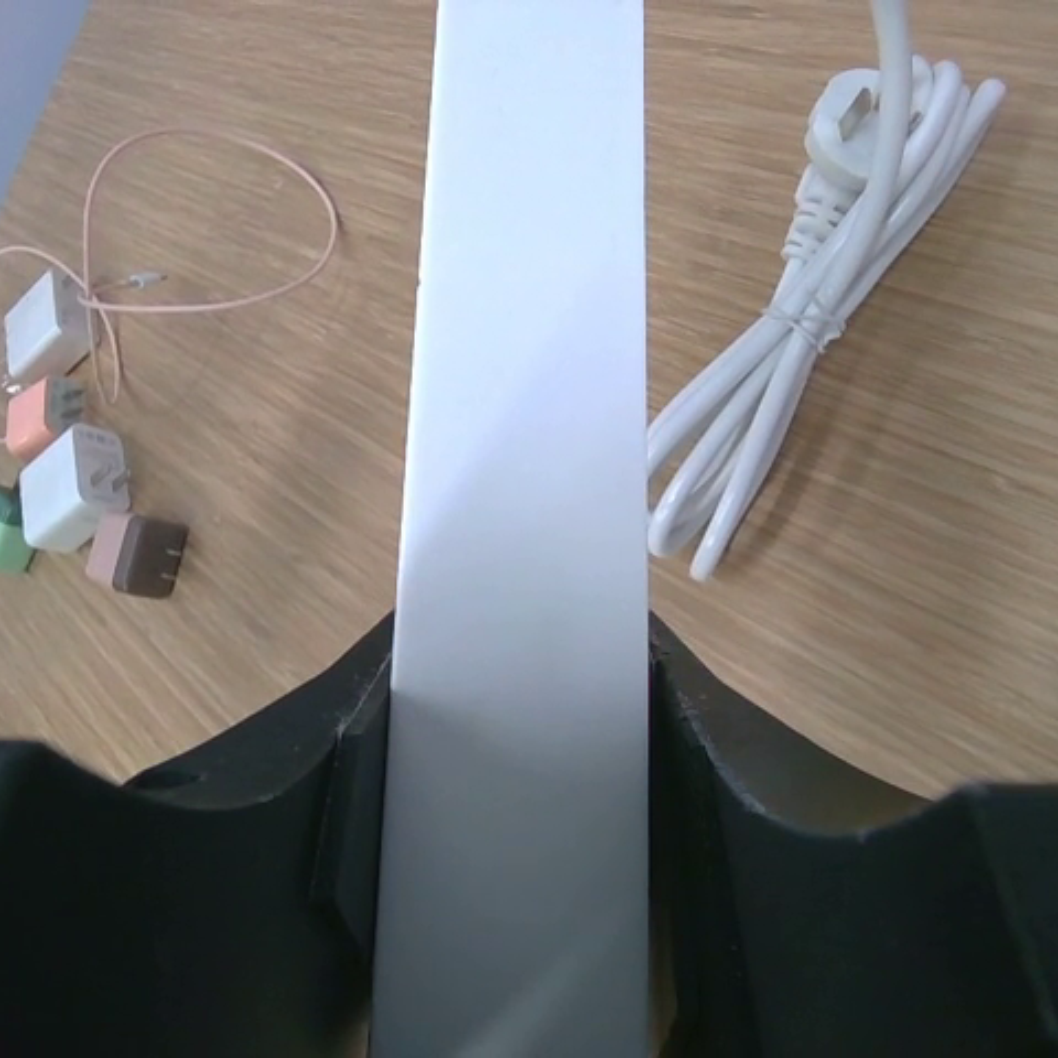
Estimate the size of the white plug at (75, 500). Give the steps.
Actual span ≈ 6.9 cm
Opposite edges: (69, 429), (79, 548)
Span in pixels = sqrt((79 - 69)^2 + (548 - 429)^2) = 119 px
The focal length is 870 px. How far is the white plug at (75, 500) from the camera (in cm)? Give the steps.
Distance from the camera = focal length * actual span / span in pixels = 870 * 6.9 / 119 = 50.4 cm
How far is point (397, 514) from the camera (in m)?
0.381
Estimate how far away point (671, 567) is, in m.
0.307
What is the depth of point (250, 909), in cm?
5.7
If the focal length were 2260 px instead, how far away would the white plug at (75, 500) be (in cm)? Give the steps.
Distance from the camera = focal length * actual span / span in pixels = 2260 * 6.9 / 119 = 131.0 cm
